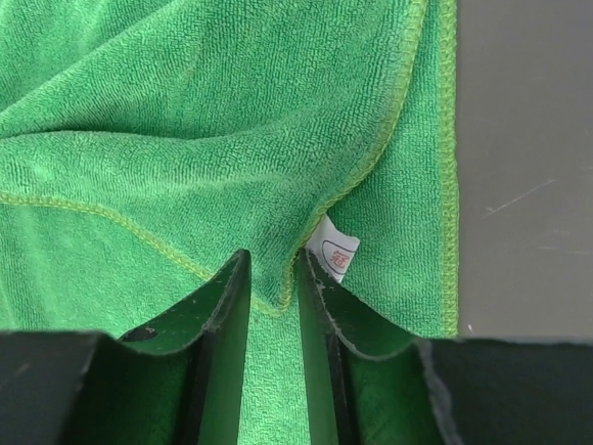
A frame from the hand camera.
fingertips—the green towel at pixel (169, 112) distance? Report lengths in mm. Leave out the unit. 67
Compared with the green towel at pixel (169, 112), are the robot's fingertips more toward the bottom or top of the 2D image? bottom
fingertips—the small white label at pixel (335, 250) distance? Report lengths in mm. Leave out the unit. 23
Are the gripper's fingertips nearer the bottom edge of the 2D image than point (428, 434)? no
